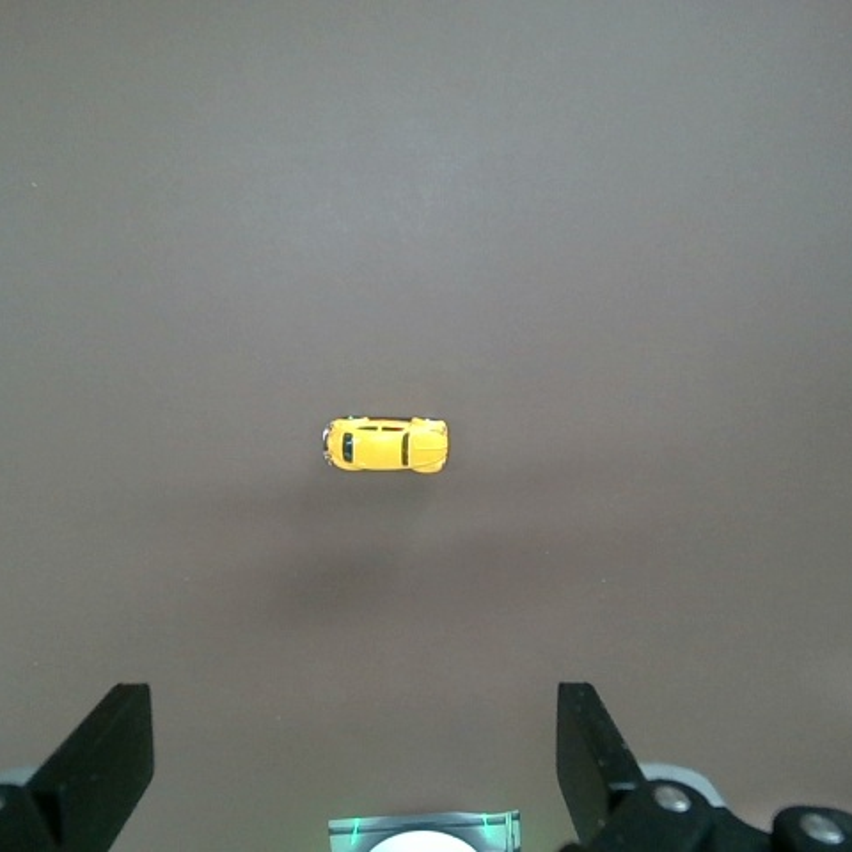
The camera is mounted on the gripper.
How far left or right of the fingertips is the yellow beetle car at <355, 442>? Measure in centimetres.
2.8 cm to the left
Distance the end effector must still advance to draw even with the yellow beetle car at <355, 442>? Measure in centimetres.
43.3 cm
